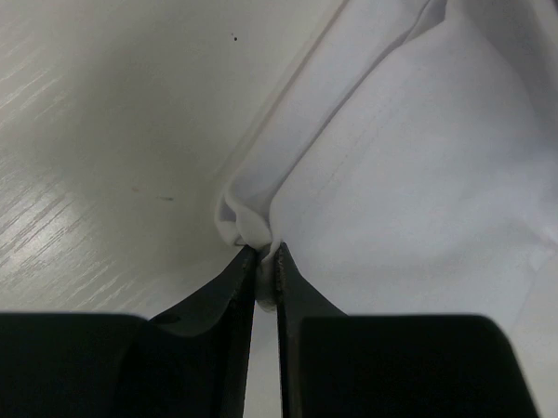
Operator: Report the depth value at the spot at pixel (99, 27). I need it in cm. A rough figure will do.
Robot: Approximately 12 centimetres
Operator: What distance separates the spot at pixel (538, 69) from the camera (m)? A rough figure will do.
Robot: Approximately 0.17 metres
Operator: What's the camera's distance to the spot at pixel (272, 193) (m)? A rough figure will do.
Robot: Approximately 0.15 metres
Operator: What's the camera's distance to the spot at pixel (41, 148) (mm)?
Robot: Approximately 121 millimetres
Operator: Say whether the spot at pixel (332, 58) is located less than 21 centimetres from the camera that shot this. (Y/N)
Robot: Y
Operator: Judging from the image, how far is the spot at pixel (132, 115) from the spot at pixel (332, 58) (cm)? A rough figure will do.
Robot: Approximately 8 centimetres
